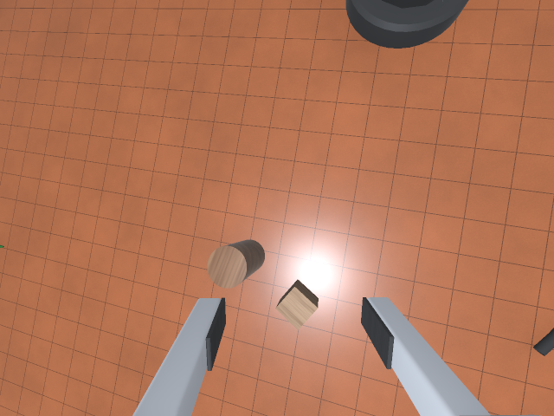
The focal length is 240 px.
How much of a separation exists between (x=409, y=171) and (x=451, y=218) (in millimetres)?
46

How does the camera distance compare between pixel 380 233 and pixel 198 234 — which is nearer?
pixel 380 233

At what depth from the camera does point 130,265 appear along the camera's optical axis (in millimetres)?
223

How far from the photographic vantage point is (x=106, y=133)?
235mm

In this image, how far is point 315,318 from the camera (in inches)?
7.48

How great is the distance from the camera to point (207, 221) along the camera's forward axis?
21.1 centimetres

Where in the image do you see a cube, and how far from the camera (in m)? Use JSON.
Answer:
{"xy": [298, 304], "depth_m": 0.172}

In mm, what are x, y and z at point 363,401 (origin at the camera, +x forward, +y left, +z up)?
(181, -66, -147)

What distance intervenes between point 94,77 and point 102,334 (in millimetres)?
252

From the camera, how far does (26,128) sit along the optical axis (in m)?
0.254

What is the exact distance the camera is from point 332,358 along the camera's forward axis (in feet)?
0.611

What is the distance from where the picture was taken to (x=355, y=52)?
0.636ft

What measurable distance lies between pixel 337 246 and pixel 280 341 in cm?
9.0

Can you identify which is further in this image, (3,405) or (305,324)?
(3,405)

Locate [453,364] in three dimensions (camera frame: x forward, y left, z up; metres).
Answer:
(0.171, -0.126, -0.112)

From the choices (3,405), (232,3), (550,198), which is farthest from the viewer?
(3,405)

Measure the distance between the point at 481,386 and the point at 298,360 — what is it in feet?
0.422

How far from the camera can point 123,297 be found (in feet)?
0.732

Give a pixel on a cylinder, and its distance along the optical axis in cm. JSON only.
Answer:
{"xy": [235, 263], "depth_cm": 15.3}
